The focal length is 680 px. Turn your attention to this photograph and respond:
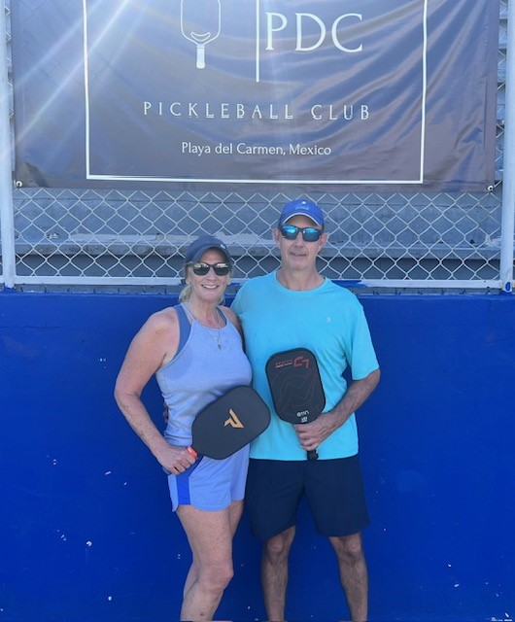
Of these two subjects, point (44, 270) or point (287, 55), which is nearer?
point (287, 55)

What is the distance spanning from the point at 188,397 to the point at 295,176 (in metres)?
1.19

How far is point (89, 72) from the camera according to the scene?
2.97m

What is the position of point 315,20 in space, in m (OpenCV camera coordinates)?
(0.25, -1.27, 2.98)

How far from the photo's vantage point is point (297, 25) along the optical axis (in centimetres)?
297

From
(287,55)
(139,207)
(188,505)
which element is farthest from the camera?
(139,207)

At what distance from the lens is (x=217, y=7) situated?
295 centimetres

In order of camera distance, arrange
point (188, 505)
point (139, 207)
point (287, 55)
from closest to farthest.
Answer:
point (188, 505) → point (287, 55) → point (139, 207)

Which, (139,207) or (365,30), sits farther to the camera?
(139,207)

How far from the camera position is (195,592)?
2531 mm

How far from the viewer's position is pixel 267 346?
267cm

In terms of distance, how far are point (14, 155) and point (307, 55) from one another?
1.37 meters

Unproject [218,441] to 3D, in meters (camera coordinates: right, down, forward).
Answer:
(-0.14, 0.46, 2.41)

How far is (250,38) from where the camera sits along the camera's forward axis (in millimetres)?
2977

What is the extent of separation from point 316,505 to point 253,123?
1659 millimetres

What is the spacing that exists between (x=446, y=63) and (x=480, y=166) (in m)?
0.48

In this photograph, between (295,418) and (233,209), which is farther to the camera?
(233,209)

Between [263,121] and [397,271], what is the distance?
158 cm

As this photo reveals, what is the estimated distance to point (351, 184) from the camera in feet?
10.2

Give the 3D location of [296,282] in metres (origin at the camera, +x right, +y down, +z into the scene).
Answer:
(0.16, -0.11, 2.72)

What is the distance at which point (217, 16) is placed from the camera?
2953mm

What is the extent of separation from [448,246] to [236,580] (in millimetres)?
2275

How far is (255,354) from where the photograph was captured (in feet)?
8.82
